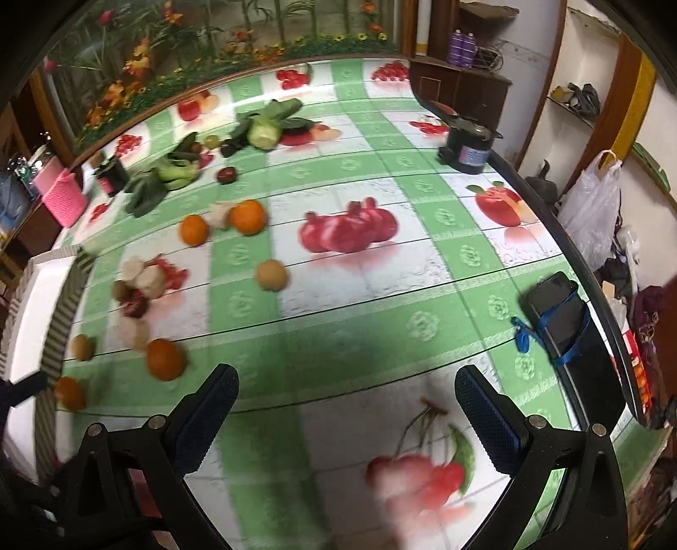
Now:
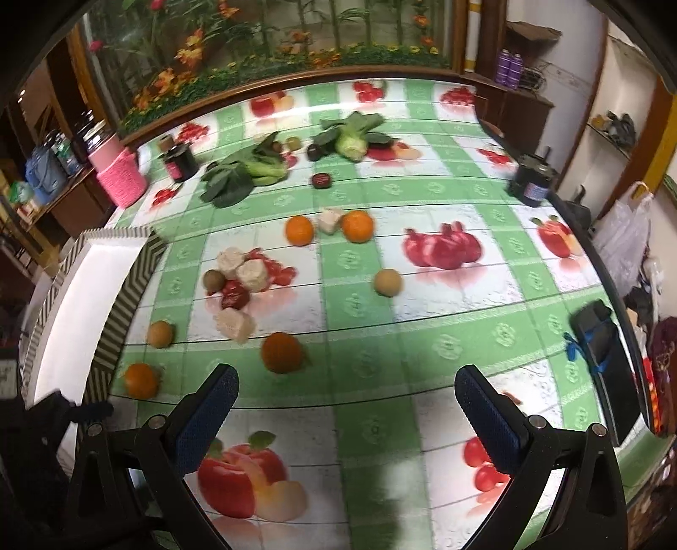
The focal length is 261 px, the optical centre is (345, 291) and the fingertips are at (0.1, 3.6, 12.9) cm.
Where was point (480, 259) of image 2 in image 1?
[394, 237]
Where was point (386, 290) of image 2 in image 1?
[268, 284]
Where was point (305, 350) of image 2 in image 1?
[188, 356]
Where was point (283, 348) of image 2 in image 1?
[164, 355]
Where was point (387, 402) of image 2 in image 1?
[268, 413]
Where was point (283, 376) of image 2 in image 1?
[172, 383]
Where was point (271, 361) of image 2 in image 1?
[154, 368]
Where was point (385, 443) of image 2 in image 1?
[269, 460]
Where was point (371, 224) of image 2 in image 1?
[260, 213]
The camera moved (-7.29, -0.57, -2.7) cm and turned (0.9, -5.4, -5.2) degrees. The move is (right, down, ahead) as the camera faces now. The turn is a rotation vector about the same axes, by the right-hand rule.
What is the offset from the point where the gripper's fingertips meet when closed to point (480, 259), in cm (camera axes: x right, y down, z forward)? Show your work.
In image 1: (394, 237)
Lens distortion: too large to triangulate
Depth by eye ~ 24.1 cm
Right of the camera ~ 13.8 cm
Down from the camera ~ -3.3 cm
Offset = (right, down, depth) - fingertips = (13.8, -3.3, 24.1) - (0.1, 3.6, 12.9) = (13.7, -6.9, 11.2) cm
If I closed now, would that point be between the fingertips? no
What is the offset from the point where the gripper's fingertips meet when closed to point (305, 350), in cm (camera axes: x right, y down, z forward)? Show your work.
In image 1: (188, 356)
Lens distortion: too large to triangulate
Depth by eye ~ 20.4 cm
Right of the camera ~ -3.2 cm
Down from the camera ~ 4.8 cm
Offset = (right, down, depth) - fingertips = (-3.2, 4.8, 20.4) - (0.1, 3.6, 12.9) = (-3.3, 1.2, 7.5) cm
If I closed now, would that point be between the fingertips? no
